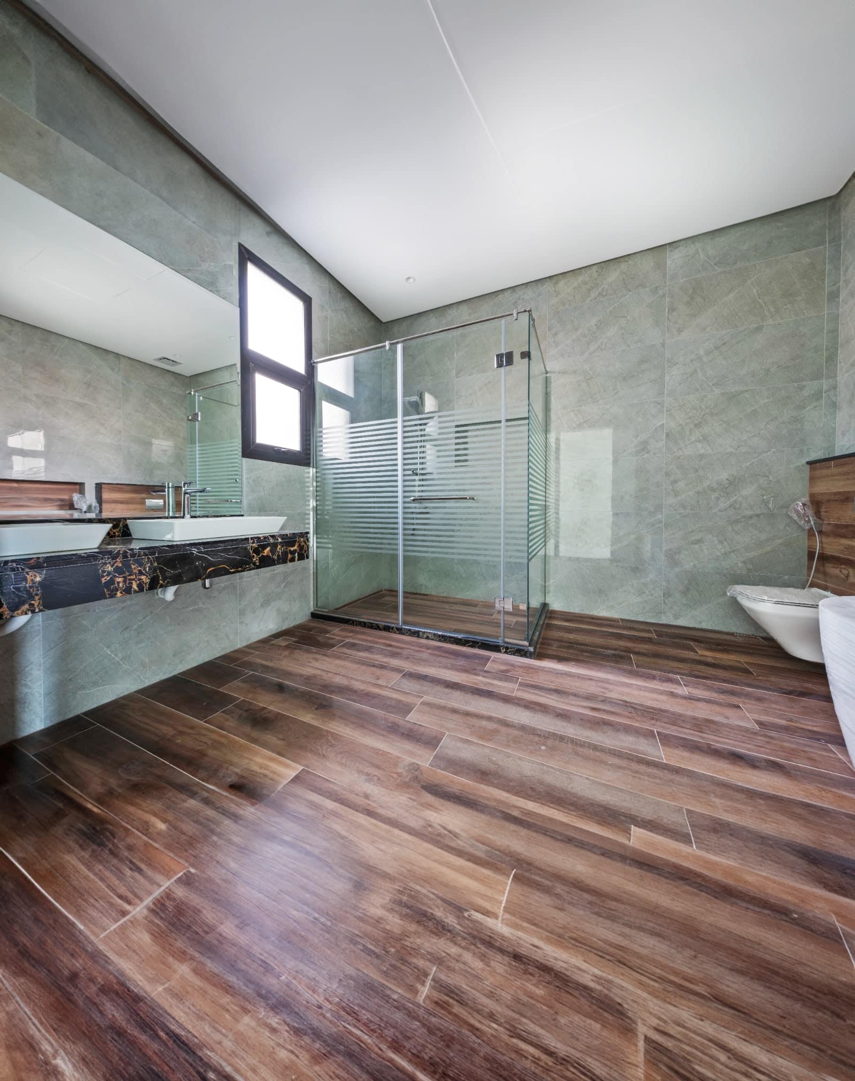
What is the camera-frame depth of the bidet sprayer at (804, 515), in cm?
220.7
